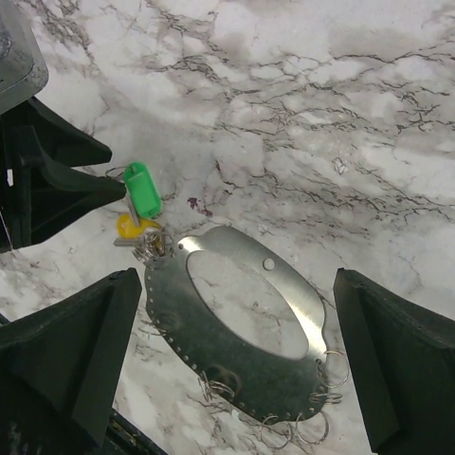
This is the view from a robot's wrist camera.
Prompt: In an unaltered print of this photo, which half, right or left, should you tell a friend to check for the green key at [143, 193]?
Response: left

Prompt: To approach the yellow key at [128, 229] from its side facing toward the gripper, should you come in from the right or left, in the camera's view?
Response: right

